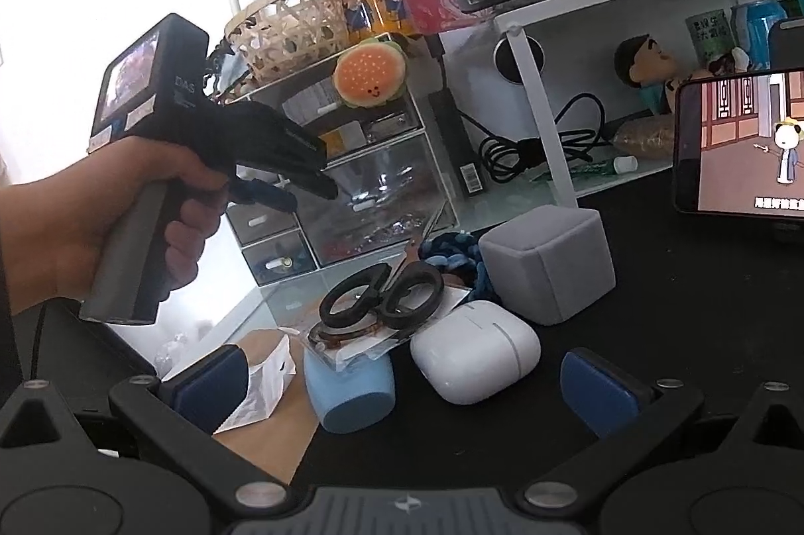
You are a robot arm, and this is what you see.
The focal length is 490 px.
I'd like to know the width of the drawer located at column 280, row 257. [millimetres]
Around 44 mm, I'd say.

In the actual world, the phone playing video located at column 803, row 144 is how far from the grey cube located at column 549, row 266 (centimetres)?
Approximately 14.1 cm.

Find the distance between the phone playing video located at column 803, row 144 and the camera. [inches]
Looks like 6.8 in.

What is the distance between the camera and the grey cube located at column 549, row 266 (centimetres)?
About 21.2 cm.

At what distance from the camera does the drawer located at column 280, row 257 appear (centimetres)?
I'd estimate 48.6 cm.

